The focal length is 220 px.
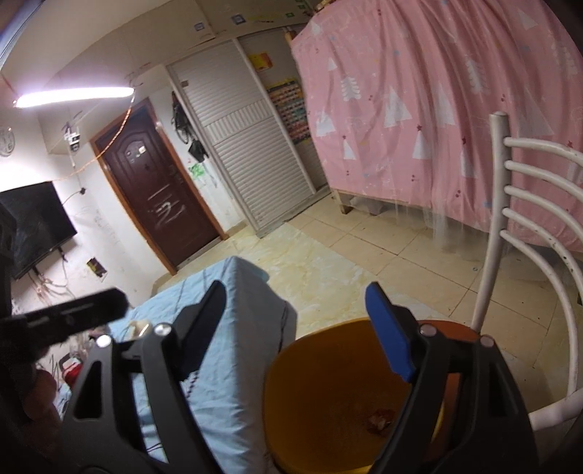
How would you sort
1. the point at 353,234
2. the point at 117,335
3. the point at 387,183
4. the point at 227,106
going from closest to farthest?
the point at 117,335 → the point at 387,183 → the point at 353,234 → the point at 227,106

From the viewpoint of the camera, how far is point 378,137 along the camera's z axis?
3.815ft

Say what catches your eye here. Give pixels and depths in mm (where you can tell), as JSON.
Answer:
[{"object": "crumpled brown scrap", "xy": [380, 419]}, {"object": "louvred wardrobe", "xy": [248, 152], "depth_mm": 1982}, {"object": "yellow bin", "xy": [328, 393], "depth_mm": 338}, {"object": "brown door", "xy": [156, 182], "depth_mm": 2264}]

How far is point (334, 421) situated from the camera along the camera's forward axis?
0.978 ft

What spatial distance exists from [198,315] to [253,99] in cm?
221.3

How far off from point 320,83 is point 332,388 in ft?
5.365

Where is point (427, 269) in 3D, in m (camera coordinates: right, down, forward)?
(0.696, 0.212, 1.026)

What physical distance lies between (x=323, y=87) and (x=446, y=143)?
92.5cm

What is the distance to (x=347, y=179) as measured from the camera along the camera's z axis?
1.557m

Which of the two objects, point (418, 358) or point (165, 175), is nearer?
point (418, 358)

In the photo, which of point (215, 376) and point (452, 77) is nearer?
point (215, 376)

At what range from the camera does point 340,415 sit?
307 mm

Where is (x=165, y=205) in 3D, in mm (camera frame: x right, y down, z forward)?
(-1557, -288, 2366)

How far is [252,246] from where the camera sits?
7.183 feet

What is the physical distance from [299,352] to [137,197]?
271.4cm

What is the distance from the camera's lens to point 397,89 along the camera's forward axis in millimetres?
894

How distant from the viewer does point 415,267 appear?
1.087 m

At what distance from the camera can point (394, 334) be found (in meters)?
0.075
